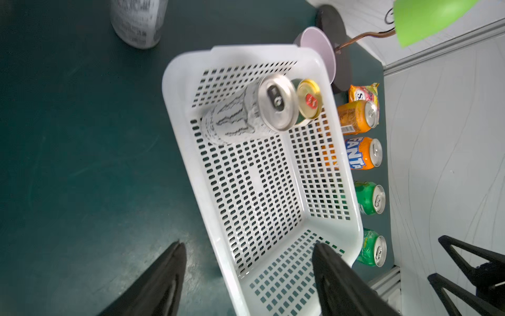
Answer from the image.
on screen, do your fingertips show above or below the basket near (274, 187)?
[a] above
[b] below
[b]
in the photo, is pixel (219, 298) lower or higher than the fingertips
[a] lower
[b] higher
[a]
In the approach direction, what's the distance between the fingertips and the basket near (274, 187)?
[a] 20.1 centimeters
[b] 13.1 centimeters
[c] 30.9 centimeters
[a]
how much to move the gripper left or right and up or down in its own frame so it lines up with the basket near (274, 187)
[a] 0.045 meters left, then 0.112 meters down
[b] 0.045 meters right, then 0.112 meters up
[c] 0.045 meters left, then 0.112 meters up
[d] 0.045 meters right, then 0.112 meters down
[d]
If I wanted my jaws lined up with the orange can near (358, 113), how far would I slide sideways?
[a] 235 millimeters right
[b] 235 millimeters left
[a]
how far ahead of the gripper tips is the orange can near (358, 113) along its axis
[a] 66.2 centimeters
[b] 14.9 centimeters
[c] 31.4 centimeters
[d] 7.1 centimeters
[c]
